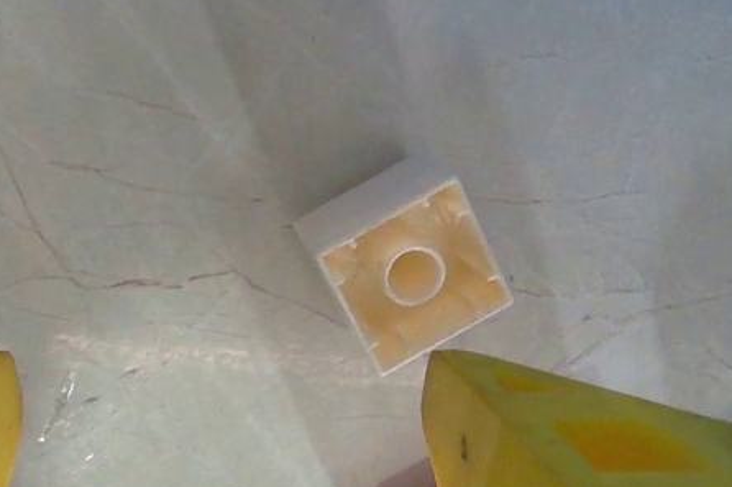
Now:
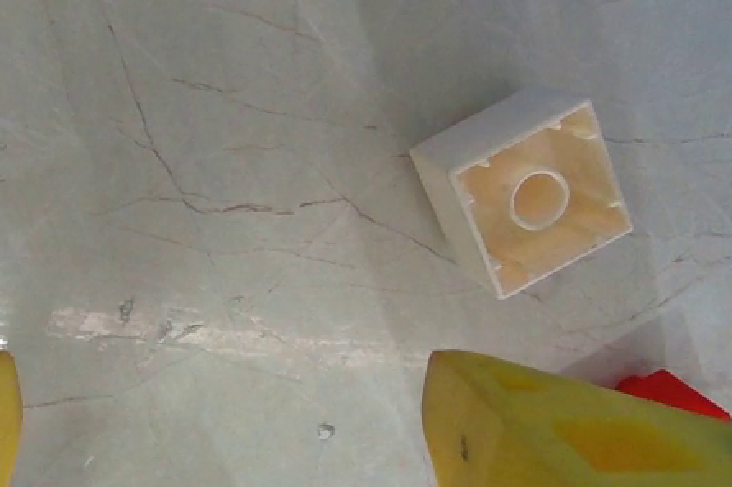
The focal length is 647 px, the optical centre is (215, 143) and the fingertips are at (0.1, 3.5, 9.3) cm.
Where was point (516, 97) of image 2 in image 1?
[397, 168]
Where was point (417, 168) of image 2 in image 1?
[302, 240]
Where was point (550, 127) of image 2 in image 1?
[419, 205]
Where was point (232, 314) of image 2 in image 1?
[128, 386]
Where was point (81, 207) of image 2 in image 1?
out of view
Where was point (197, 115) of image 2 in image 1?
[77, 195]
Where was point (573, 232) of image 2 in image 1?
[459, 302]
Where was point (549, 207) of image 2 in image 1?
[425, 282]
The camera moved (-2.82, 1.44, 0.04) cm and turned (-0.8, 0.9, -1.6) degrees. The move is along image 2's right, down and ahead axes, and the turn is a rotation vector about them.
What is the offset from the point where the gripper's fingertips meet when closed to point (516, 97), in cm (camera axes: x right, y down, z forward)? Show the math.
Match in image 1: (397, 168)
Lens distortion: small
With the camera's turn undone = (397, 168) rotated by (0.8, -0.9, 1.6) degrees = (385, 164)
Parallax in x = 385 − 516 = -131 px
Pixels from centre = 385 − 215 = 170 px
Depth = (focal length × move right − pixels from centre × move ahead) ÷ parallax = (647 × (-2.82) − 170 × 0.04) ÷ (-131) = (-1824.54 − 6.8) ÷ (-131) = -1831.34 ÷ (-131) = 14.0 cm
Right of the camera = (x − centre x) × depth ÷ focal length = (516 − 215) × 14.0 ÷ 647 = 6.5 cm
Down from the camera = (y − centre y) × depth ÷ focal length = (97 − 143) × 14.0 ÷ 647 = -1.0 cm
From the fingertips = (right, down, depth) − fingertips = (6.5, -1.0, 14.0) − (0.1, 3.5, 9.3) = (6.4, -4.5, 4.7) cm
Between the fingers? no
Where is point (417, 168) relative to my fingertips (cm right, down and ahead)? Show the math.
Match in image 1: (302, 240)
Lens distortion: small
With the camera's turn undone = (302, 240) rotated by (0.8, -0.9, 1.6) degrees = (289, 233)
Parallax in x = 289 − 417 = -128 px
Pixels from centre = 289 − 215 = 74 px
Depth = (focal length × move right − pixels from centre × move ahead) ÷ parallax = (647 × (-2.82) − 74 × 0.04) ÷ (-128) = (-1824.54 − 2.96) ÷ (-128) = -1827.5 ÷ (-128) = 14.3 cm
Right of the camera = (x − centre x) × depth ÷ focal length = (417 − 215) × 14.3 ÷ 647 = 4.5 cm
Down from the camera = (y − centre y) × depth ÷ focal length = (168 − 143) × 14.3 ÷ 647 = 0.6 cm
From the fingertips = (right, down, depth) − fingertips = (4.5, 0.6, 14.3) − (0.1, 3.5, 9.3) = (4.4, -2.9, 5.0) cm
Between the fingers? no
